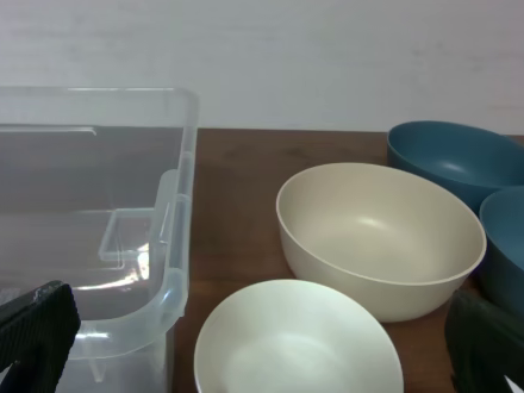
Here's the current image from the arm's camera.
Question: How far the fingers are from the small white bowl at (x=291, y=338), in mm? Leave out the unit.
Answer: 197

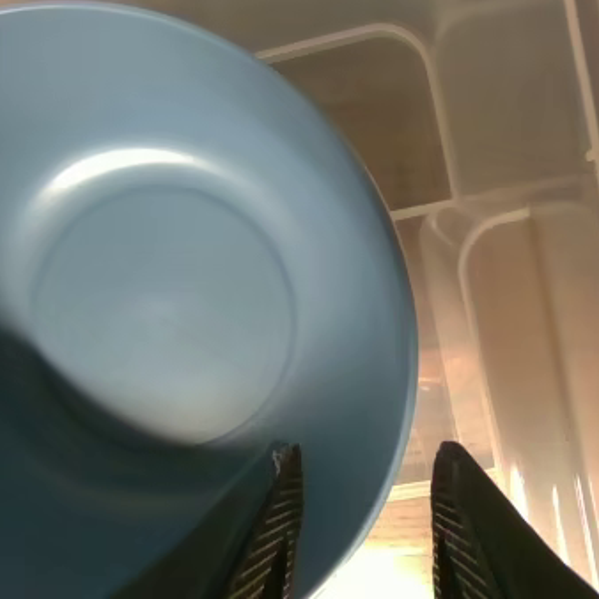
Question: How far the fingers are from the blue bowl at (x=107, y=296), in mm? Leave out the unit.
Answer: 138

